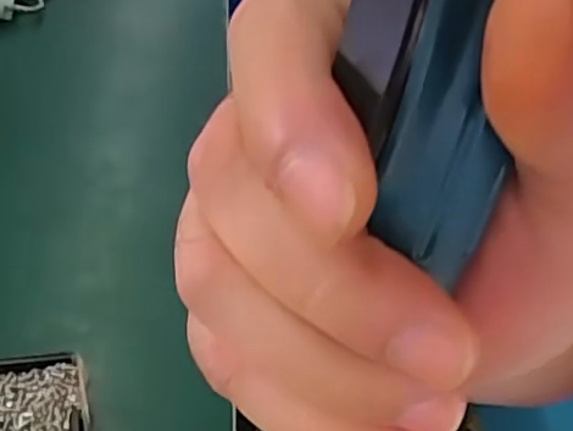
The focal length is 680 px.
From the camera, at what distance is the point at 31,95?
503 mm

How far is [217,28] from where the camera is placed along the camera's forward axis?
0.65 metres

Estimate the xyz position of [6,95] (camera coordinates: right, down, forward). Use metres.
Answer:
(-0.212, -0.090, 0.496)

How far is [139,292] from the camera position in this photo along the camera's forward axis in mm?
367

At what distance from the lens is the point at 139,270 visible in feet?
1.25

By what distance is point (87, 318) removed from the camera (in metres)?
0.35

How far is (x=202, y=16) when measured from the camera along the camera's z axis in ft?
2.17

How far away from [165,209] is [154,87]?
0.16 metres

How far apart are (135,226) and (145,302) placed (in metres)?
0.07

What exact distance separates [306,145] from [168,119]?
43.7 cm

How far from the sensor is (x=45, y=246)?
39.3 centimetres

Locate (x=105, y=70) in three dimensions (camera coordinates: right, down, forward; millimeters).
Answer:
(-150, -118, 551)

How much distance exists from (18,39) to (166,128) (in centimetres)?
17.2

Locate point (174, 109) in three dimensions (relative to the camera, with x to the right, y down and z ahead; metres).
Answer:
(-0.090, -0.083, 0.535)

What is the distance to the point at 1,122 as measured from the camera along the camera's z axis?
0.47m

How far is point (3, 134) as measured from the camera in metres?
0.47

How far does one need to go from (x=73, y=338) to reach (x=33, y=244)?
3.31 inches

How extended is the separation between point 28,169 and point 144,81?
14.5 centimetres
